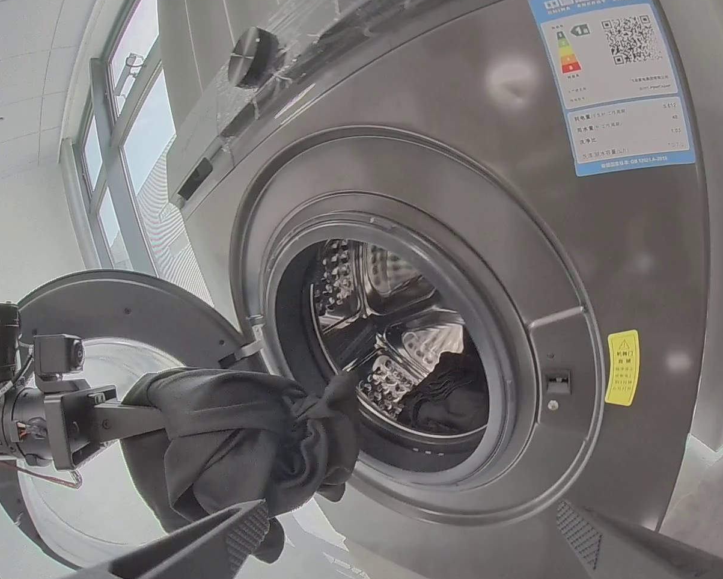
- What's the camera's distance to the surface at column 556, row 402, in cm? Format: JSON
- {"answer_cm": 19.0}
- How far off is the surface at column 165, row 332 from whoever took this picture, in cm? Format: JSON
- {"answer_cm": 37.2}
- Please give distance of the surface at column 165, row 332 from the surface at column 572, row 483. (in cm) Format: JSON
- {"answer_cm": 47.8}
